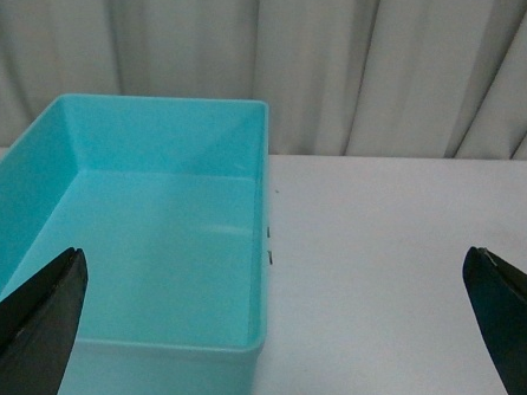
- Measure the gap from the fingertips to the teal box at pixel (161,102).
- Straight-line range from the fingertips to the teal box at pixel (161,102): 43.6 centimetres.
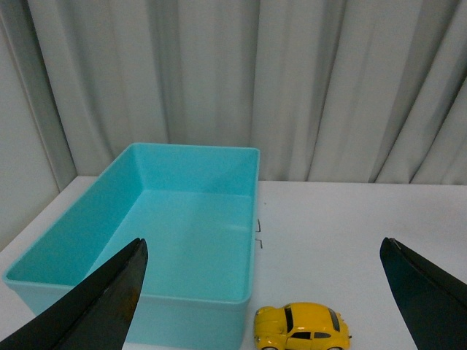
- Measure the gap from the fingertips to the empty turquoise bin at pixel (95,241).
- Straight-line range from the fingertips to the empty turquoise bin at pixel (95,241): 38.6 centimetres.
